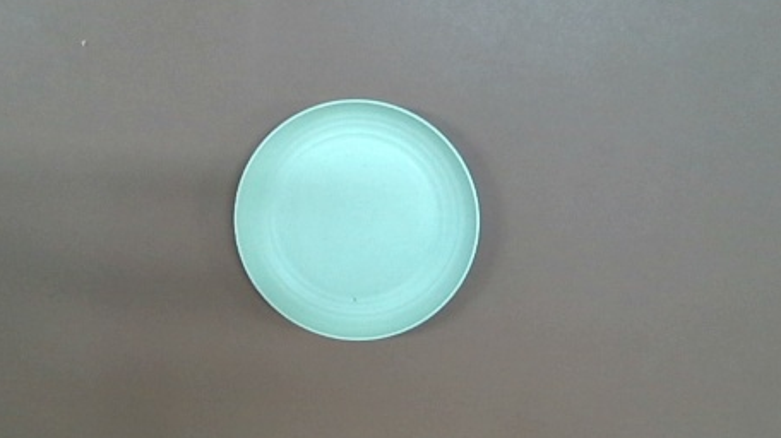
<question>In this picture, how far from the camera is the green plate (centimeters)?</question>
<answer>The distance between the lens and the green plate is 61.8 cm.</answer>
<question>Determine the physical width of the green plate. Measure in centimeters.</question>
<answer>The green plate is roughly 22.4 cm across.</answer>
